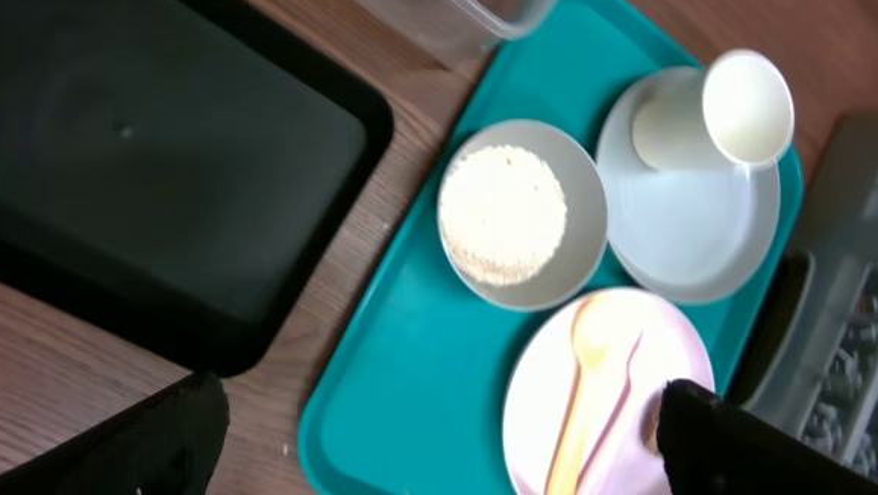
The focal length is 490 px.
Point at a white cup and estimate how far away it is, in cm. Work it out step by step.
Pixel: (687, 132)
Edges: (713, 63), (713, 167)
Size in pixels = 167 − 63 = 104 px
True size ≈ 6.7 cm
Depth = focal length × true size / size in pixels = 490 × 6.7 / 104 = 31.6 cm
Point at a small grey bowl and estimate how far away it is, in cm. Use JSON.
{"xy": [542, 292], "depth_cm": 33.6}
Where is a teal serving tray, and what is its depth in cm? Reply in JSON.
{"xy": [401, 419], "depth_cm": 33.2}
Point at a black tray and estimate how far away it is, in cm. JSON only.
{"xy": [175, 140], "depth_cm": 29.3}
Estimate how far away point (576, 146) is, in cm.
32.6
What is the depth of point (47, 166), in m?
0.27
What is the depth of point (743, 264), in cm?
41.2
